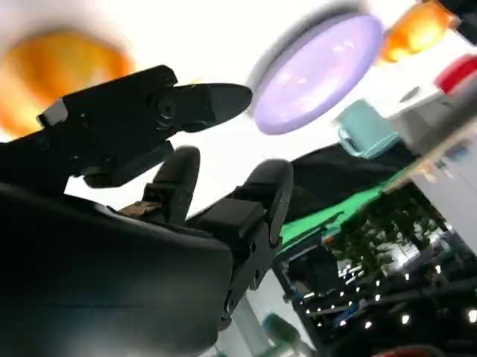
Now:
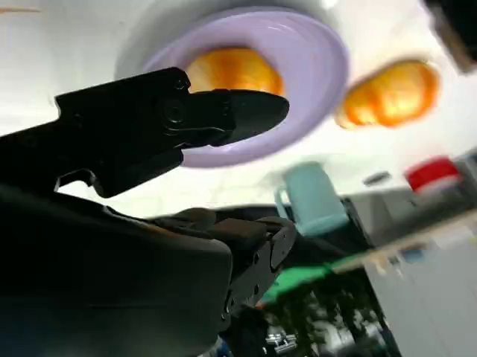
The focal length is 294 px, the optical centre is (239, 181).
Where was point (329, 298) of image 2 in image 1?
[386, 220]
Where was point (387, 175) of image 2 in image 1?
[418, 90]
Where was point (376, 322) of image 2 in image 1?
[437, 229]
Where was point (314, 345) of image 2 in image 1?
[382, 266]
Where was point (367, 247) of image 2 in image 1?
[415, 157]
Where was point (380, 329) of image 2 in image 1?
[442, 234]
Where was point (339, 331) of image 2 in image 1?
[403, 247]
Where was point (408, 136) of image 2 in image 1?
[431, 53]
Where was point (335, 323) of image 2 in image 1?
[397, 242]
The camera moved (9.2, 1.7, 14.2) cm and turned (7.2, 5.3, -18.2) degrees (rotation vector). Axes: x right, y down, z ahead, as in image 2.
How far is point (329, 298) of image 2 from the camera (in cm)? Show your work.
Same point in image 1: (386, 220)
Lens distortion: small
With the camera's turn undone = (386, 220) rotated by (-7.2, -5.3, 18.2) degrees = (333, 296)
Disparity in x = 333 - 329 = 4 px, too small to triangulate
Depth ≈ 373.1 cm
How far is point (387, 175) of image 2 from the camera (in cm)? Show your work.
Same point in image 1: (418, 90)
Lens distortion: small
With the camera's turn undone = (418, 90) rotated by (-7.2, -5.3, 18.2) degrees = (392, 184)
Disparity in y = 184 - 175 = 9 px, too small to triangulate
Depth ≈ 61.6 cm
